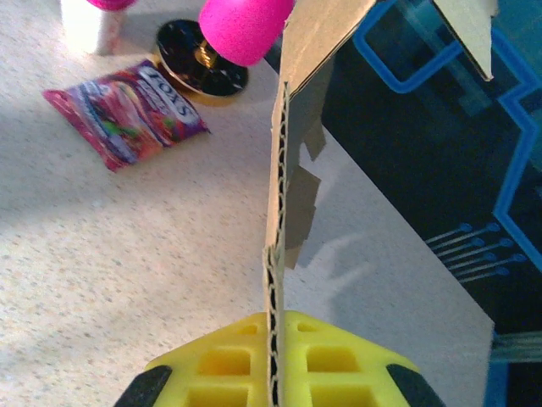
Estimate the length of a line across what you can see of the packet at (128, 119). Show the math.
Actual size ≈ 11.5 cm
Edge pixels: (109, 74), (146, 158)
Apparent size = √((146 − 109)² + (158 − 74)²) = 92 px
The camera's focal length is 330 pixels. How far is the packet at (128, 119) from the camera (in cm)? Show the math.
Distance = focal length × actual size / apparent size = 330 × 11.5 / 92 = 41.2 cm
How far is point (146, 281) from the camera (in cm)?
36.3
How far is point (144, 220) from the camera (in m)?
0.388
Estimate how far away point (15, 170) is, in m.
0.338
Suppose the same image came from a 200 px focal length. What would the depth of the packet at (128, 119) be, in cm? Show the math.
Distance = focal length × actual size / apparent size = 200 × 11.5 / 92 = 25.0 cm
